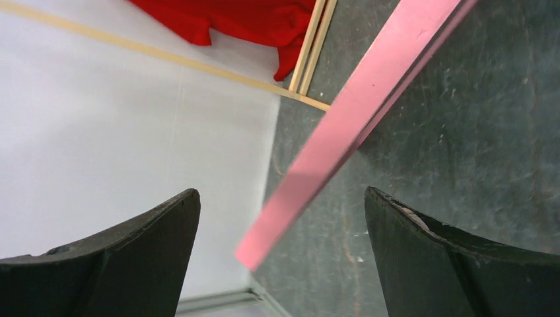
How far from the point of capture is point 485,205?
1.079 feet

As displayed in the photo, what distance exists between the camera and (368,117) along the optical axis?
0.472 ft

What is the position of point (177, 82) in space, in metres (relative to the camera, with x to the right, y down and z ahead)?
(-0.226, -0.163, 0.600)

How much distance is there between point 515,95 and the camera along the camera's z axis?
0.32 metres

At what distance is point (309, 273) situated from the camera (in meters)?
0.56

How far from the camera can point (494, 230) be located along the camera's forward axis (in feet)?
1.05

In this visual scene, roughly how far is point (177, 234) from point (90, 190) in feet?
1.76

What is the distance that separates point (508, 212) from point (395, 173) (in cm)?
14.7

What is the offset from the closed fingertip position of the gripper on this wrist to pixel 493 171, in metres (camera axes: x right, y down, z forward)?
(0.243, -0.005, 0.177)

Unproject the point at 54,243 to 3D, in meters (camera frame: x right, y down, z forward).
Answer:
(-0.423, 0.154, 0.519)

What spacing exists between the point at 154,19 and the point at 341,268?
584 millimetres

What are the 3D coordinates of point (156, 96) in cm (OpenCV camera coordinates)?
(-26.3, -12.8, 58.2)

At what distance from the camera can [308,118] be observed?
610 mm

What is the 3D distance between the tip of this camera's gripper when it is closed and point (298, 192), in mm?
33

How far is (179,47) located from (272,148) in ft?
1.00

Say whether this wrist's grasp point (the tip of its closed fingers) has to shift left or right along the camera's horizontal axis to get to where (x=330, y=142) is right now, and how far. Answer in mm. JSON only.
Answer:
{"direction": "right", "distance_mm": 28}

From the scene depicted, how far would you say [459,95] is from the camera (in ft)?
1.20

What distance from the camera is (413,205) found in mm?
400

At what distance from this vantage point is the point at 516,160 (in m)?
0.31

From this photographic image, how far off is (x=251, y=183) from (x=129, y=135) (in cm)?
29.8

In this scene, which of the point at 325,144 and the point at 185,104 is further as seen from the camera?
the point at 185,104

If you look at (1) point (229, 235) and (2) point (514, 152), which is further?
(1) point (229, 235)

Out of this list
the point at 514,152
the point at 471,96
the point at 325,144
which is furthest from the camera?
the point at 471,96

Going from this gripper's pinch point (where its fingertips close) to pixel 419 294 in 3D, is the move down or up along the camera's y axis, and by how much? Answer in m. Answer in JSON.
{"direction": "down", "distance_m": 0.024}

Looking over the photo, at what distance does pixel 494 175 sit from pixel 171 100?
570mm

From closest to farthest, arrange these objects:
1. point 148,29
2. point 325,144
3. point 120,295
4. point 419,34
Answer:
point 120,295 < point 419,34 < point 325,144 < point 148,29

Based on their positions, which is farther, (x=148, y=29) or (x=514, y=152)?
(x=148, y=29)
